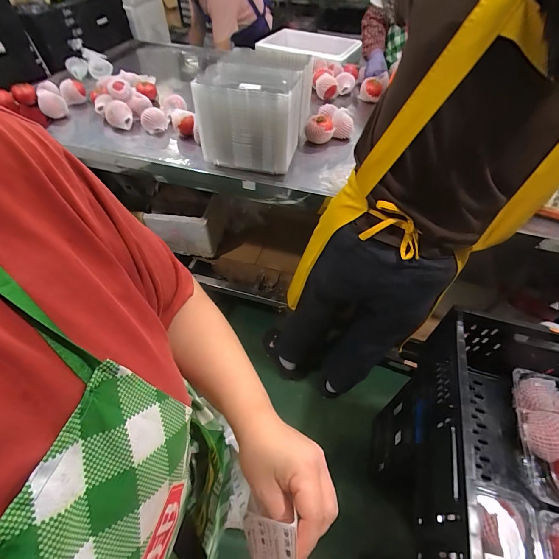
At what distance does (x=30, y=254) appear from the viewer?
0.607 ft

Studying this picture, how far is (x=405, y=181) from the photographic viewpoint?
615mm

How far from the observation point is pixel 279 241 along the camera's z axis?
1.72m

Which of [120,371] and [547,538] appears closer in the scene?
[120,371]

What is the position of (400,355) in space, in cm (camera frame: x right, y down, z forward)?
(52.4, 32.9, 137.0)

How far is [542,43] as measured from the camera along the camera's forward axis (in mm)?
425

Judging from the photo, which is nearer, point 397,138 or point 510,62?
point 510,62

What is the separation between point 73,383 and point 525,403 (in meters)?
0.90

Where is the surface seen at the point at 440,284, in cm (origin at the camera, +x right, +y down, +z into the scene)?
(35.6, 1.1, 70.1)

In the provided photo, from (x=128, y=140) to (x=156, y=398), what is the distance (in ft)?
4.29

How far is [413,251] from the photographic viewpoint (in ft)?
2.21

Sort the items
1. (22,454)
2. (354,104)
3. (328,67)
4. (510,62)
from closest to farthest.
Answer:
(22,454)
(510,62)
(354,104)
(328,67)

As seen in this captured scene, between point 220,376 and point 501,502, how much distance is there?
24.54 inches

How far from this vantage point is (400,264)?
695 mm

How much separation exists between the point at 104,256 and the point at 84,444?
0.12 metres

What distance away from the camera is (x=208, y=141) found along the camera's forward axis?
102.2 centimetres

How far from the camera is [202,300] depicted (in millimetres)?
407

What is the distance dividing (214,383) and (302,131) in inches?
44.25

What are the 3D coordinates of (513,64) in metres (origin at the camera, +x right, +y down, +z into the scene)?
(0.331, -0.304, 0.447)

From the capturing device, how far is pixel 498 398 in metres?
0.78

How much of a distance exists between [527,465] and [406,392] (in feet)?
1.21

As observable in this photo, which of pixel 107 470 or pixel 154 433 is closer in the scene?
pixel 107 470

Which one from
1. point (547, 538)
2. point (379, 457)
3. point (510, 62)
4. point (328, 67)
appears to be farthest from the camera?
point (328, 67)
